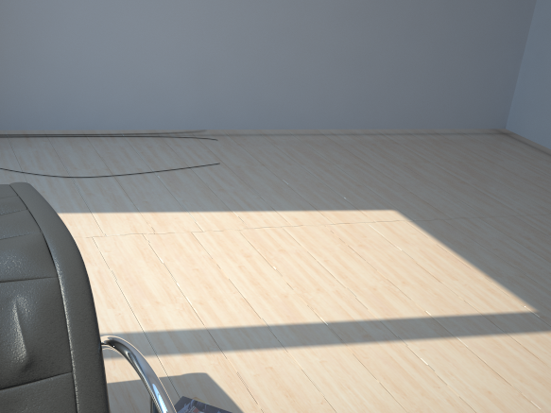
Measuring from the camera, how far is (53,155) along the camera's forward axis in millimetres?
4975

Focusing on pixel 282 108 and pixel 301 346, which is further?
pixel 282 108

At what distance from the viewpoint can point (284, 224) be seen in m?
4.41

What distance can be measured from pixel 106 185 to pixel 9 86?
1056mm

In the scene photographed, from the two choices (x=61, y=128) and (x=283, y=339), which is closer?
(x=283, y=339)

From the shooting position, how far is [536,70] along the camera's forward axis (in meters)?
6.50

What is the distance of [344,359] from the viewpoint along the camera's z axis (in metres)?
3.20

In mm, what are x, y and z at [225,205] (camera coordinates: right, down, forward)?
(-274, -5, 4558)

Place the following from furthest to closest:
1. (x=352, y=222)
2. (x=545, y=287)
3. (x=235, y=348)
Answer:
(x=352, y=222)
(x=545, y=287)
(x=235, y=348)

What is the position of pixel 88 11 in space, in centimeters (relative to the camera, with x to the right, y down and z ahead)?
(-115, -120, 513)

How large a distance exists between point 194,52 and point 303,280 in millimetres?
2272

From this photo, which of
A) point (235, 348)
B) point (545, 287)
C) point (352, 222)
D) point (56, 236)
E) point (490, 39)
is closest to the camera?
point (56, 236)

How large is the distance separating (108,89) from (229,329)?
2.57m

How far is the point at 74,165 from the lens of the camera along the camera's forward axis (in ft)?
15.9

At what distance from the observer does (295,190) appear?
4936mm

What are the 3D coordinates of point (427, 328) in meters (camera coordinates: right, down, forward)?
(0.63, 0.51, 3.53)

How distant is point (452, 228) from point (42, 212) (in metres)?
2.87

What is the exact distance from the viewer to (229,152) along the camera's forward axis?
17.9ft

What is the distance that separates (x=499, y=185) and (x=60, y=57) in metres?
2.91

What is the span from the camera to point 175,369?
2971 mm

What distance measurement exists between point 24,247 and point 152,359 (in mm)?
1015

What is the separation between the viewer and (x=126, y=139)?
17.9 feet

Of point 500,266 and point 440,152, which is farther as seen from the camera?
point 440,152
